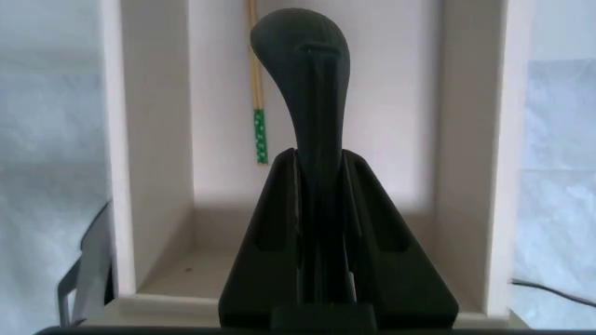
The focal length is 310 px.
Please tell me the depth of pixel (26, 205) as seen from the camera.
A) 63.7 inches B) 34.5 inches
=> B)
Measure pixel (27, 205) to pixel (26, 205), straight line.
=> 0.1 inches
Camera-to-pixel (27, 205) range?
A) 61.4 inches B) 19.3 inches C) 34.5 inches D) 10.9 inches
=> C)
